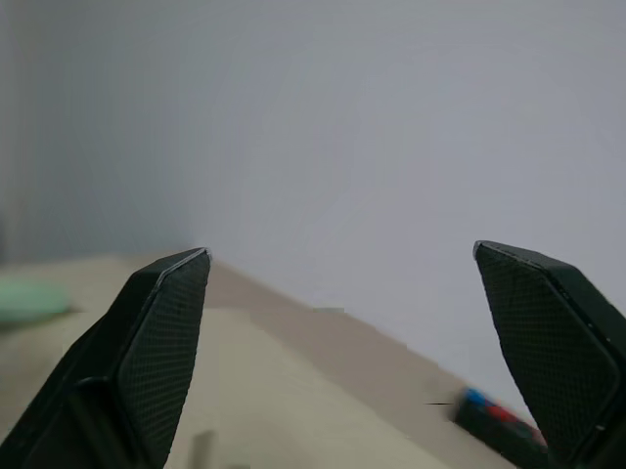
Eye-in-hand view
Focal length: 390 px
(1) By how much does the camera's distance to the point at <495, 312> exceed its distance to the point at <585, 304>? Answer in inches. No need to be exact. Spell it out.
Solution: One inch.
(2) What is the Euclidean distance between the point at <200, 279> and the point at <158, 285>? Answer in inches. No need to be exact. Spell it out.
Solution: One inch.
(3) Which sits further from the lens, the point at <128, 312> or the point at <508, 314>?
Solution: The point at <508, 314>.
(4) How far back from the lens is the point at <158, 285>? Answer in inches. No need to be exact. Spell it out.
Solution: Three inches.
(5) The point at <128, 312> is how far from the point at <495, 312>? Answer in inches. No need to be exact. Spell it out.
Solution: Three inches.
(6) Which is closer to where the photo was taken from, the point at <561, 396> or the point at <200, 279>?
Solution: The point at <561, 396>.
